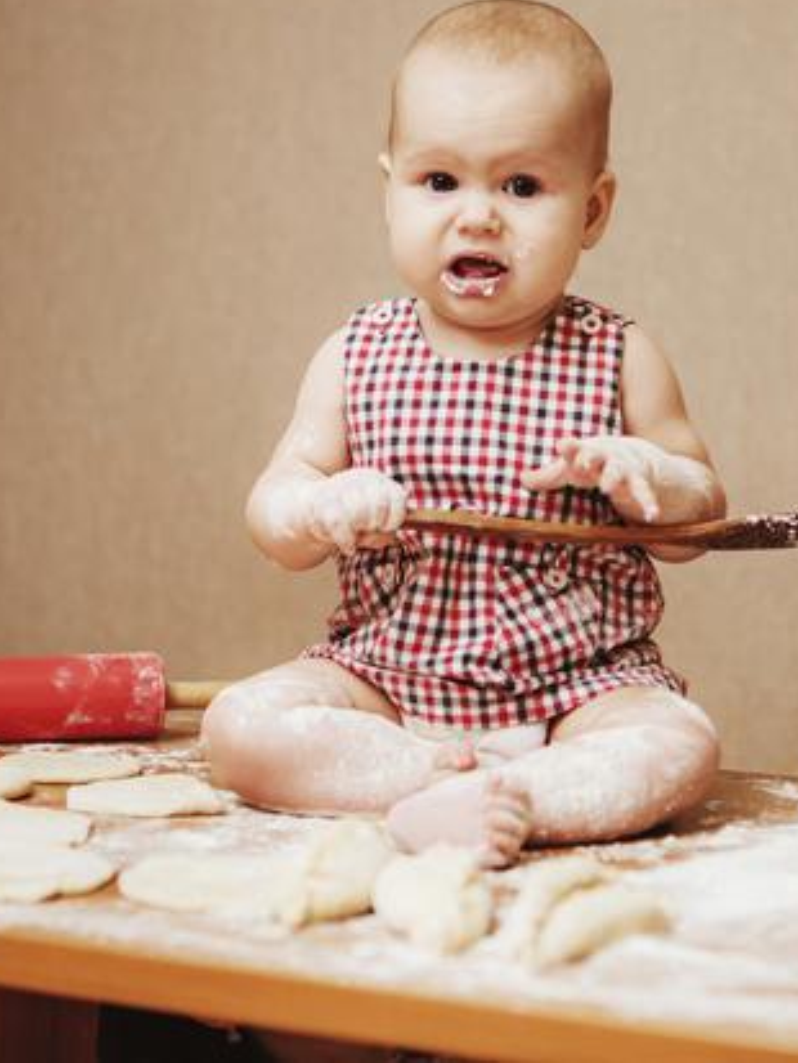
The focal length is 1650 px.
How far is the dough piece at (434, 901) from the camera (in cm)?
77.5
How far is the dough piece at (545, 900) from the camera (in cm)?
77.2
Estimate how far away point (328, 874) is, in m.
0.81
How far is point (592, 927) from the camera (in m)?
0.75
